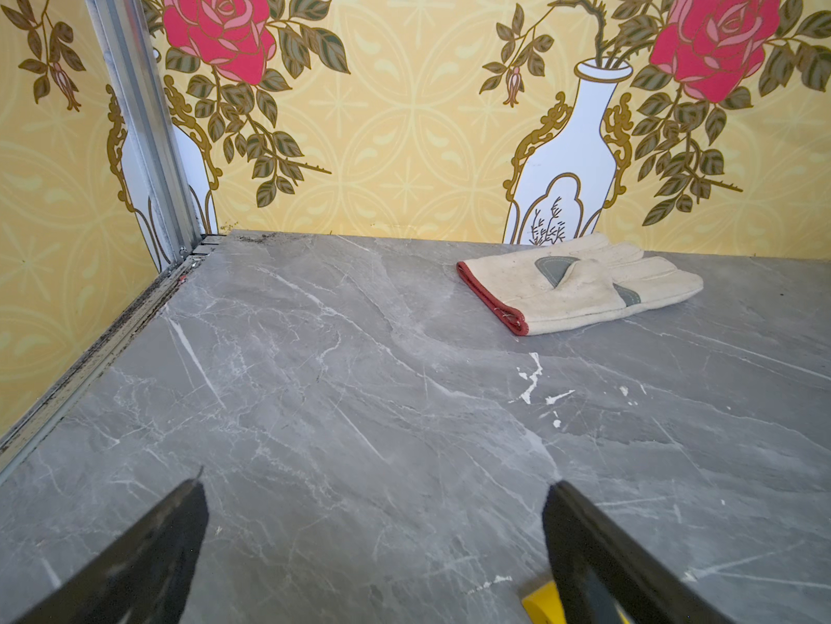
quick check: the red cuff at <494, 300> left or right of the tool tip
right
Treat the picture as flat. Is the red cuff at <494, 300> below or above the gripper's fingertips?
above
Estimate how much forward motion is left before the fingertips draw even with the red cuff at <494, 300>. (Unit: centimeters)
26.4
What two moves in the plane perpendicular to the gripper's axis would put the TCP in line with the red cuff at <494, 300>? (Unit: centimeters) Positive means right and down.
(13.1, 7.5)
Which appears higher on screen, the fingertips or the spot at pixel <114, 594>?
the fingertips
